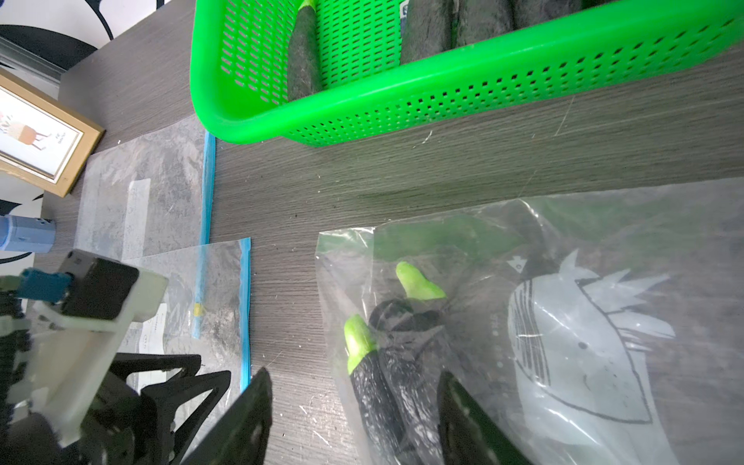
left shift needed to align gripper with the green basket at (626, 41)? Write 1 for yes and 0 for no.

0

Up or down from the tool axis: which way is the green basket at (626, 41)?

up

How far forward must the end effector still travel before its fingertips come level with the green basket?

57 mm

